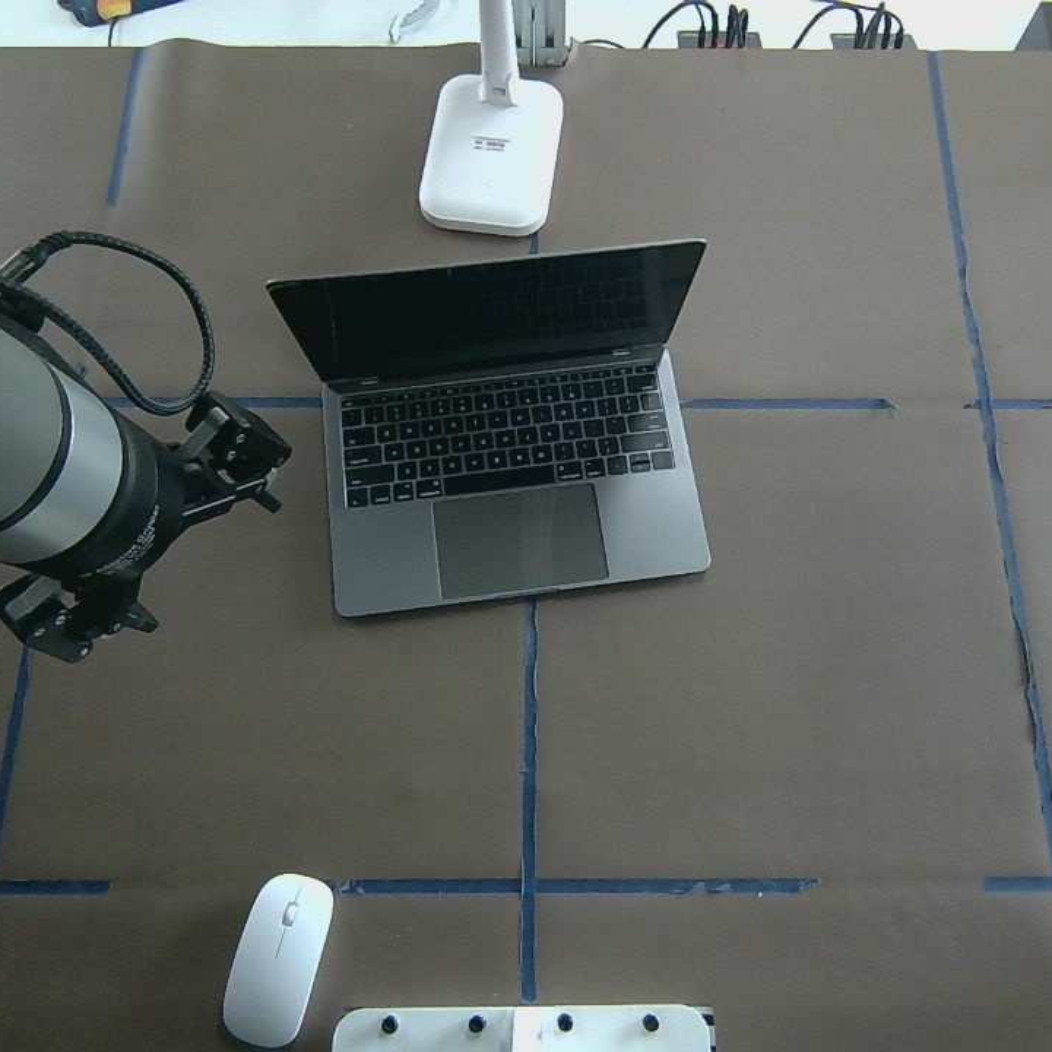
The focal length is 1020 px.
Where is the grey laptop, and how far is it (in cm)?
(415, 368), 89.5 cm
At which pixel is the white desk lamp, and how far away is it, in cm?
(490, 161), 96.6 cm
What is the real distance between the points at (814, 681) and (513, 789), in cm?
25.4
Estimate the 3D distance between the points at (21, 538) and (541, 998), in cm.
52.2
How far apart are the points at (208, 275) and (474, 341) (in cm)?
26.2
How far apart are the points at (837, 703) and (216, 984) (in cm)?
50.6
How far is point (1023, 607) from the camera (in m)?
0.833
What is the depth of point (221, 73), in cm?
102.5
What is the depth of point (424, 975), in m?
0.736
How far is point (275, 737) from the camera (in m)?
0.793
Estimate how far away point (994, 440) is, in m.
0.891
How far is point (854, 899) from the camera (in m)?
0.757
